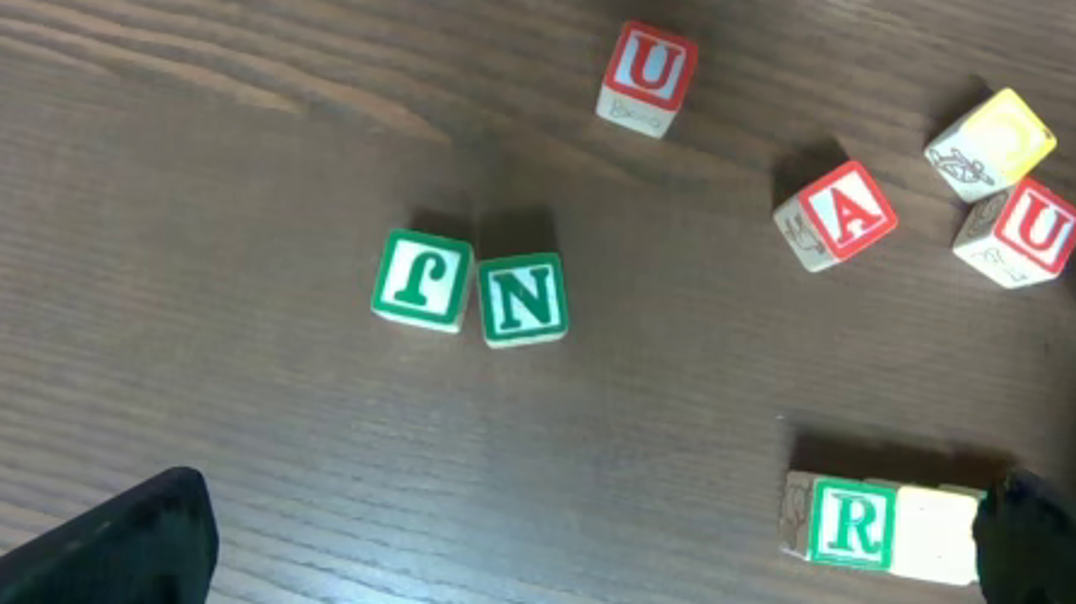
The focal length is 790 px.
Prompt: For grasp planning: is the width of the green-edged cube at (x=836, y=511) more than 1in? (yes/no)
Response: yes

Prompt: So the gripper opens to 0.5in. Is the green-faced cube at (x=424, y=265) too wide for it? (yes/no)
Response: yes

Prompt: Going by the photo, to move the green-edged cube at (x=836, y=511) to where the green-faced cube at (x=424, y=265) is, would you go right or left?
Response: left

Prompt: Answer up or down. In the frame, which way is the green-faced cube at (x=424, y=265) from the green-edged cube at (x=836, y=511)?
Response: up

